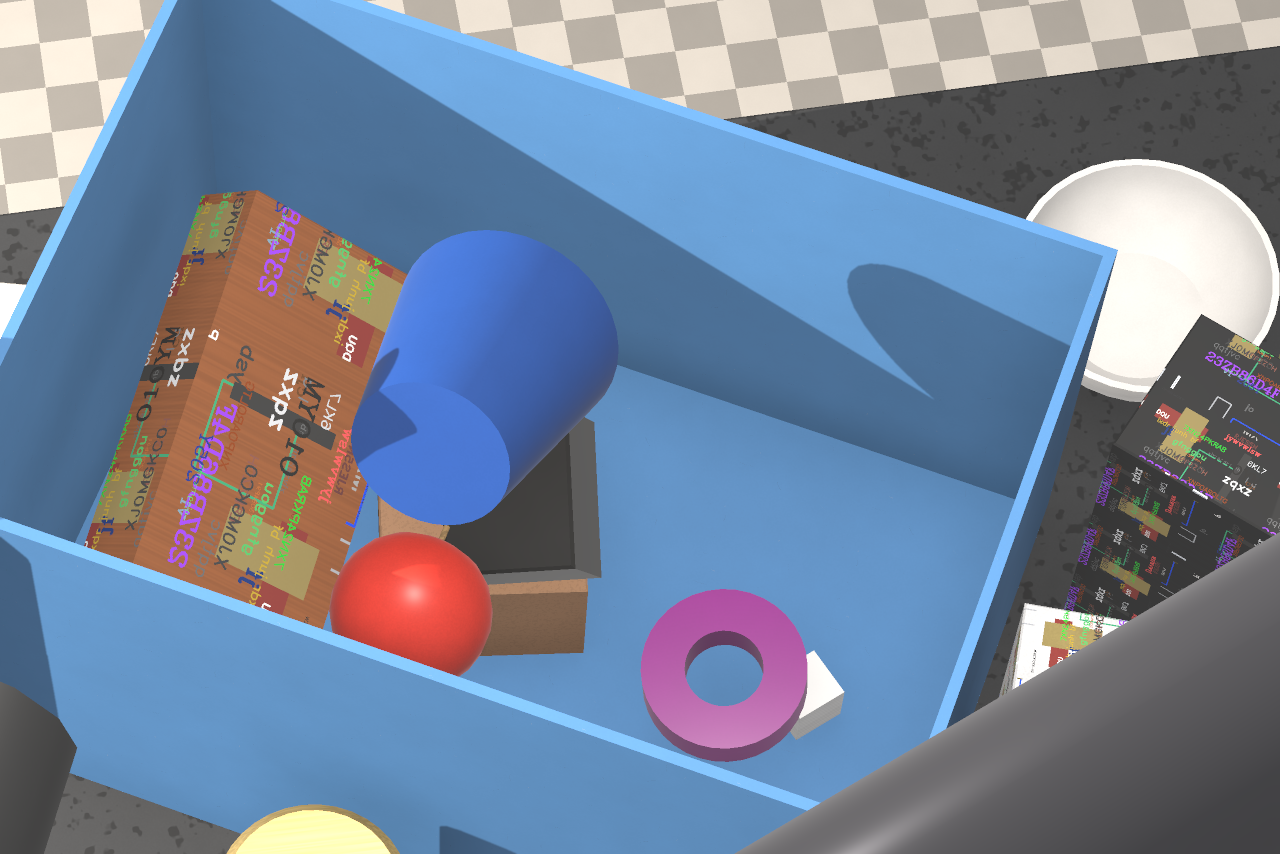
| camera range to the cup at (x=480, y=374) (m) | 1.69 |
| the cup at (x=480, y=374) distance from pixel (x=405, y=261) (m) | 0.27 |
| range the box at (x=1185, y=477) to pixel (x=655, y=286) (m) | 0.26 |
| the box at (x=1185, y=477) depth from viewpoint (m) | 1.74 |
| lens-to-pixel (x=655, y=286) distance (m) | 1.89 |
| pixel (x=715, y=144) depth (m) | 1.78 |
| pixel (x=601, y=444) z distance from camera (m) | 1.95 |
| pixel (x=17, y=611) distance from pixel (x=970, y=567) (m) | 0.42 |
